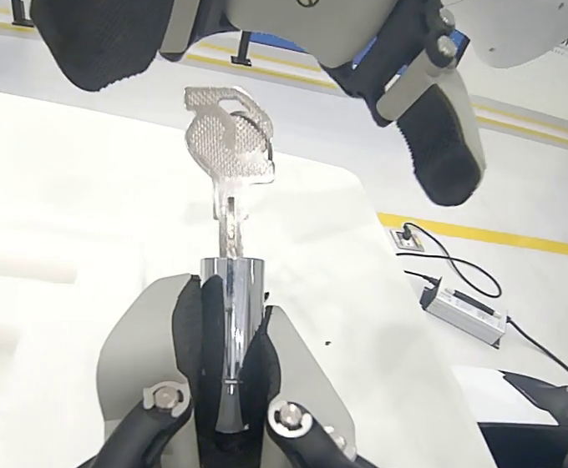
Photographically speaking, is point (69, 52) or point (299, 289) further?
point (299, 289)

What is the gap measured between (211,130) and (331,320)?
0.967 ft

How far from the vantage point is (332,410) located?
0.087m

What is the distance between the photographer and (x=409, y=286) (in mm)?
482

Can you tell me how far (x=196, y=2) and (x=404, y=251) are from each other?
1635mm

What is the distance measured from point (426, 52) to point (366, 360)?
27.8cm

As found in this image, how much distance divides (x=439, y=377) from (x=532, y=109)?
12.674 ft

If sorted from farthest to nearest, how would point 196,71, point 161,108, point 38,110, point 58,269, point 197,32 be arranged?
1. point 196,71
2. point 161,108
3. point 38,110
4. point 58,269
5. point 197,32

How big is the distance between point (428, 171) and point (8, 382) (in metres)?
0.251

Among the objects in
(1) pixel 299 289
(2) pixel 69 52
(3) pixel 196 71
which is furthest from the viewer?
(3) pixel 196 71

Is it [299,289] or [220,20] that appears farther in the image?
[299,289]

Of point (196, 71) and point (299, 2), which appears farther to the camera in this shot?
point (196, 71)

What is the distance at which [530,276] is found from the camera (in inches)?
72.47

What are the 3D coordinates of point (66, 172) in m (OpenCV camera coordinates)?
(-0.244, -0.072, 0.442)

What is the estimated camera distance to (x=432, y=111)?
14.9 cm

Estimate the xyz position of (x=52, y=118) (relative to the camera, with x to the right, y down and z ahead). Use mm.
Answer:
(-303, -154, 523)

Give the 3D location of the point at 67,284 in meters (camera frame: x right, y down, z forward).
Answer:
(-0.166, 0.036, 0.287)

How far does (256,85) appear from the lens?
272.0cm

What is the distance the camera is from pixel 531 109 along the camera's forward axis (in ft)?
11.808

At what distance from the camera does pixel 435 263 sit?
1698mm

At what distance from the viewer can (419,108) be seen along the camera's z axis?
15.4cm

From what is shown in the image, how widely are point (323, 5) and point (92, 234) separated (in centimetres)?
26.3

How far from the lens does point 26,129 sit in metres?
0.483
